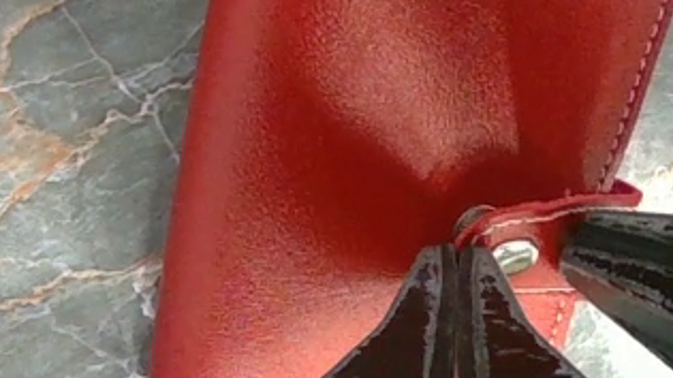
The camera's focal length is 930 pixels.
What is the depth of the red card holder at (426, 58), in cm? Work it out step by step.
True size ≈ 6.3 cm
Edges: (185, 141), (572, 218)
Apparent size = √((572 - 185)² + (218 - 141)²) = 395 px
Depth = focal length × true size / apparent size = 930 × 6.3 / 395 = 14.8 cm
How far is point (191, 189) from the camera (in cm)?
14.1
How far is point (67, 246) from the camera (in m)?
0.143
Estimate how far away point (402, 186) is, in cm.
14.6
